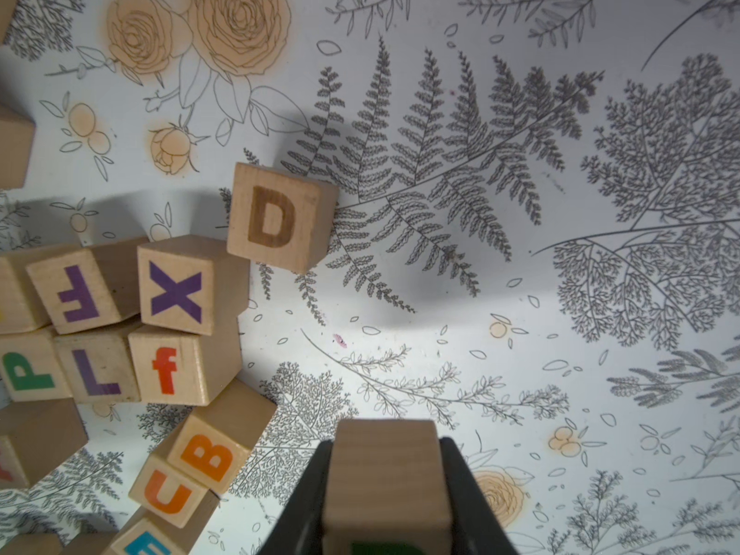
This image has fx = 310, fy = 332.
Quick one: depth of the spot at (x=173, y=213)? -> I'd say 14.2 centimetres.
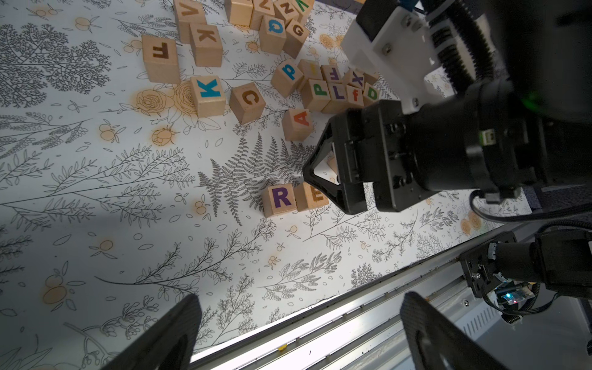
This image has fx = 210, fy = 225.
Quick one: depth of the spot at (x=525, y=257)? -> I'd say 35.1 centimetres.
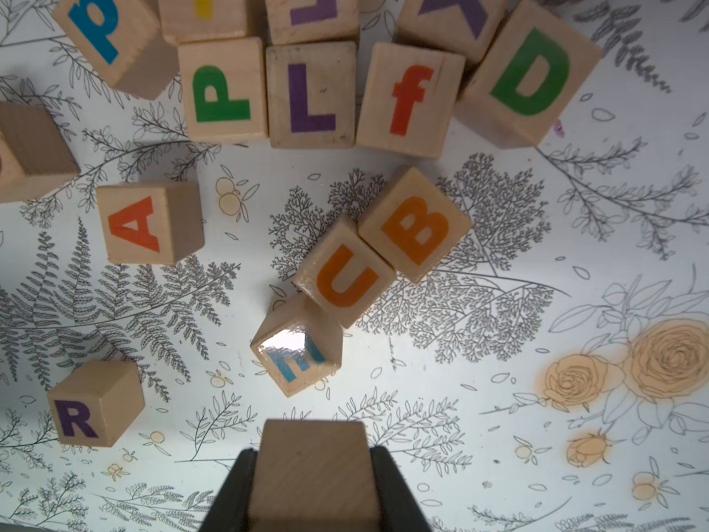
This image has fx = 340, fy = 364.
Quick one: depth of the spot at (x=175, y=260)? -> I'd say 13.0 centimetres.
